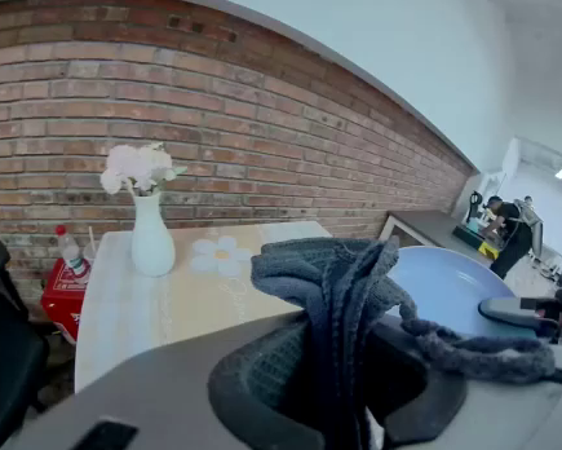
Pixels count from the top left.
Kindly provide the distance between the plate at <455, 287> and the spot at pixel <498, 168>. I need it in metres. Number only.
3.85

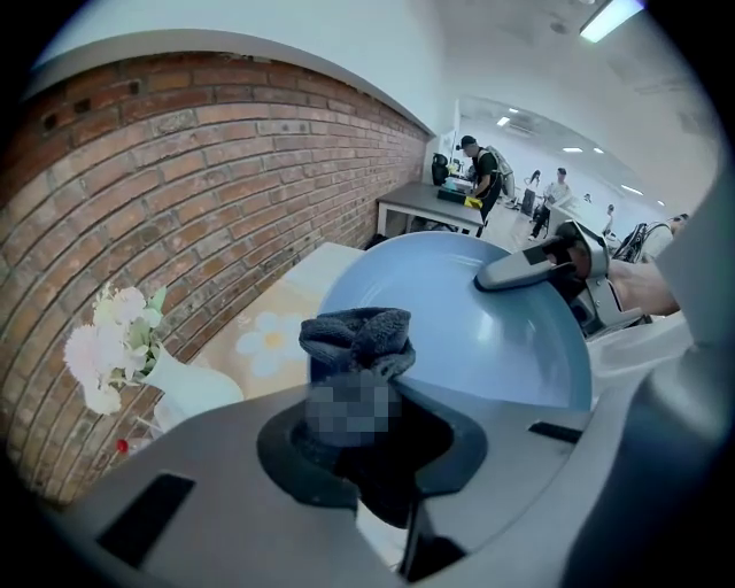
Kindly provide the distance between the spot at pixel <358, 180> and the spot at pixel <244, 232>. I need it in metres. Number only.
0.83

